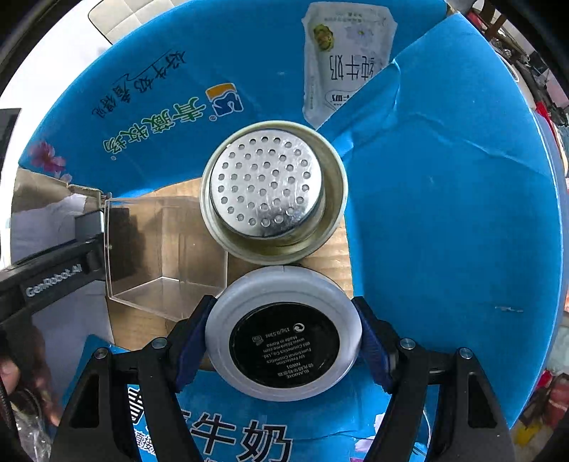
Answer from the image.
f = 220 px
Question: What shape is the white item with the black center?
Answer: round and flat

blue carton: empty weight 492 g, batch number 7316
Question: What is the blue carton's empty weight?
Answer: The blue carton's empty weight is 492 g.

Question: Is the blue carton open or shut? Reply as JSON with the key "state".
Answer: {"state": "open"}

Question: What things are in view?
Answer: blue carton, clear plastic box, perforated metal item, round white case, black gripper

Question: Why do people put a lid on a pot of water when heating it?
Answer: A lid traps heat and steam, so the water boils faster.

Question: Please tell me the depth of the round white cosmetic case at pixel (285, 306) as seen from the camera.
Answer: The z-distance from the camera to the round white cosmetic case at pixel (285, 306) is 3.6 inches.

